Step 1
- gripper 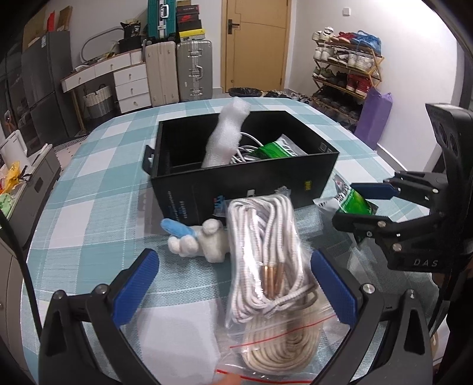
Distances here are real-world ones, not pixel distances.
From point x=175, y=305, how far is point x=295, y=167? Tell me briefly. It comes to 15.8 cm.
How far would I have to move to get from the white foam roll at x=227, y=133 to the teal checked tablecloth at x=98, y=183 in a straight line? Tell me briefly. It comes to 21.5 cm.
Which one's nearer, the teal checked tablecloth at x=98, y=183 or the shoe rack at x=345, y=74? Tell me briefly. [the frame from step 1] Closer: the teal checked tablecloth
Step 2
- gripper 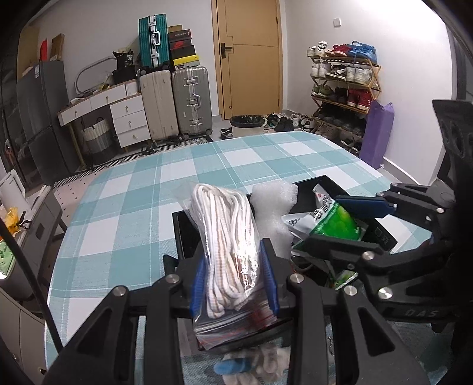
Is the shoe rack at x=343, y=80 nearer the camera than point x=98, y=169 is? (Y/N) Y.
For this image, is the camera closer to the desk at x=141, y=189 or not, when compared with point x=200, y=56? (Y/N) Y.
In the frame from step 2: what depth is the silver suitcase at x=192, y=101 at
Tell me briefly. Somewhere near 153.1 cm.
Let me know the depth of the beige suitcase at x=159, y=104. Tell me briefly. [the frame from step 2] Estimated at 145.8 cm.
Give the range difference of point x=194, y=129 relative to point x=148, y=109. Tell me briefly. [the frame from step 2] The gap is 26.9 cm.
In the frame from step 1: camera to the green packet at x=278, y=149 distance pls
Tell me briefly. Approximately 20.3 cm.
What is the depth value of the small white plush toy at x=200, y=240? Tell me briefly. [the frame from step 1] Roughly 13.8 cm.
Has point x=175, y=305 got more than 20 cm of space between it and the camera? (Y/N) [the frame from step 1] N.
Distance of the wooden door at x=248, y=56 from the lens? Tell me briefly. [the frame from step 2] 180.0 cm from the camera.
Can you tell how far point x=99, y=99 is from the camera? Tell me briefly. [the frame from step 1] That's 125.3 cm.
